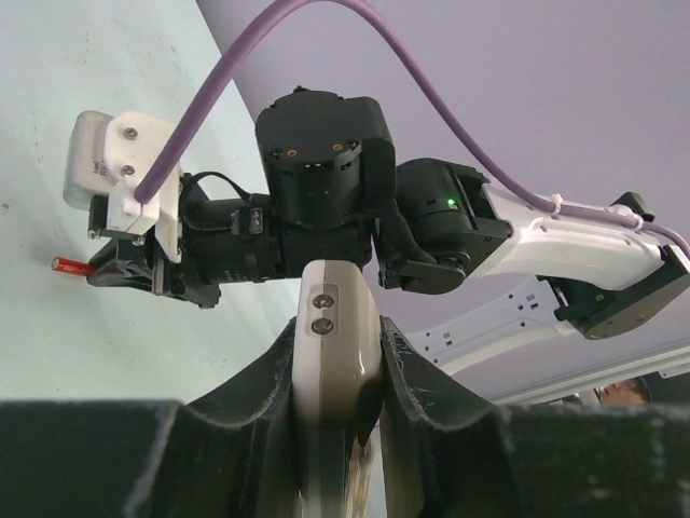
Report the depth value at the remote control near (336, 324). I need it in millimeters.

Estimated at 101 millimeters.

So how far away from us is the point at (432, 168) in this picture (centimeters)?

It's 27.9 centimeters away.

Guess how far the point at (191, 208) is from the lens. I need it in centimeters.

Around 25.9 centimeters.

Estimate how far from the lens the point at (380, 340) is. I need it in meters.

Roughly 0.108 meters.

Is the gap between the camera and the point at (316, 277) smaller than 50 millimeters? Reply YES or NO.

NO.

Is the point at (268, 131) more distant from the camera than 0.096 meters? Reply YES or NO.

YES.

